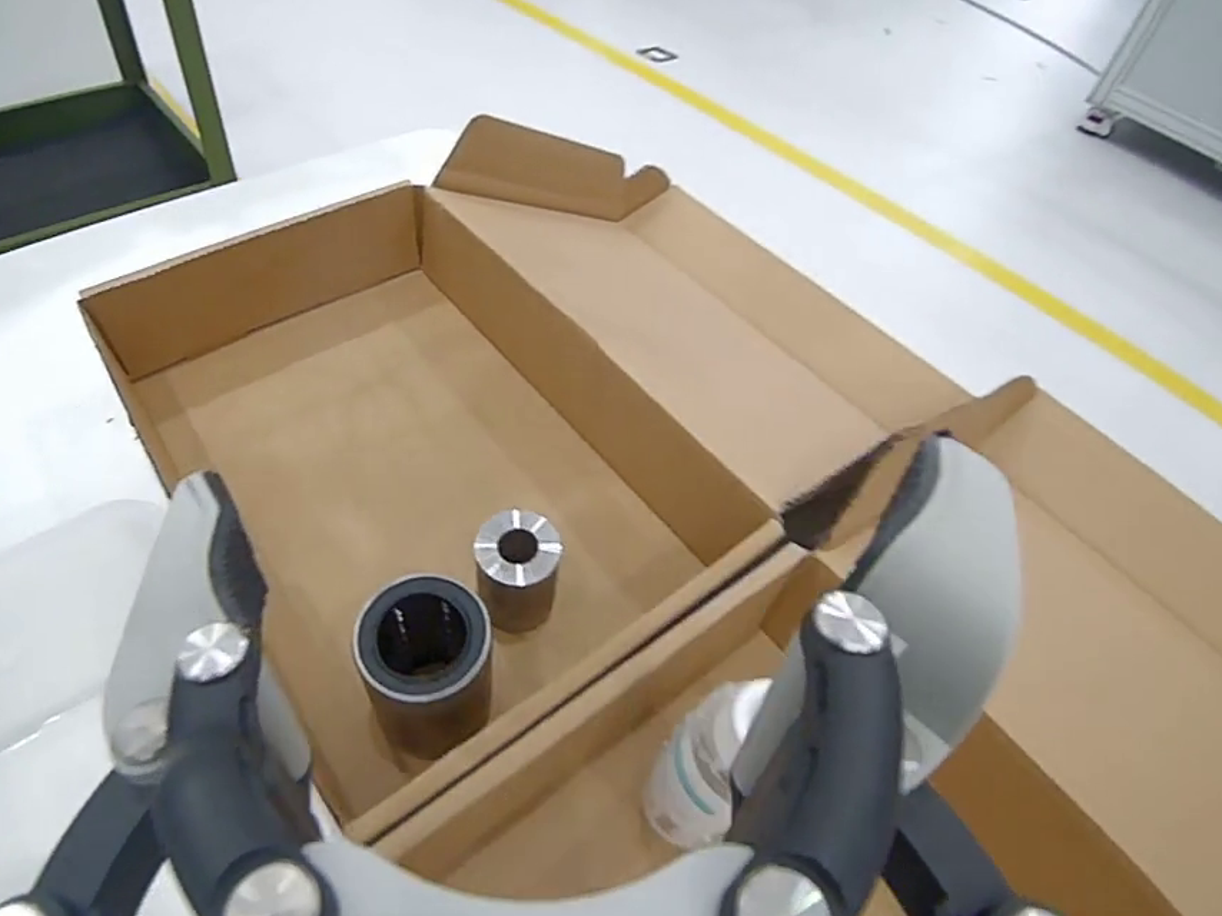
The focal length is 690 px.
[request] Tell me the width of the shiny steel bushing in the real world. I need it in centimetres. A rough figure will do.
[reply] 4 centimetres.
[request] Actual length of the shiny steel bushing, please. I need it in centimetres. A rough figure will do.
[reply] 6 centimetres.
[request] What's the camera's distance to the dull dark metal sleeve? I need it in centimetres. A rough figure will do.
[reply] 25 centimetres.
